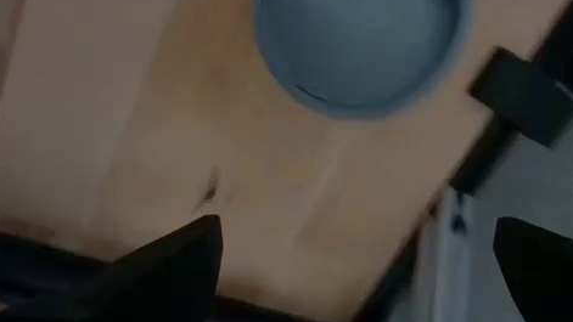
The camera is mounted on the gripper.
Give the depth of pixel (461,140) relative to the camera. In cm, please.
I'd say 18.5 cm.
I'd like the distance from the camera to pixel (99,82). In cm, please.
16.4 cm from the camera.
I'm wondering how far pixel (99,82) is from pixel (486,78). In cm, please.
Roughly 16.4 cm.
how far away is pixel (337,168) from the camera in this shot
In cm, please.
18.6 cm, roughly.
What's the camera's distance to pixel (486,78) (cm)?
That's 17.0 cm.
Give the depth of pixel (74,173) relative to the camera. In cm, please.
Looks like 17.8 cm.
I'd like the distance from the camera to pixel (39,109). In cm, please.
Approximately 16.7 cm.
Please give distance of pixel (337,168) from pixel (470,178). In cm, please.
It's about 7.0 cm.
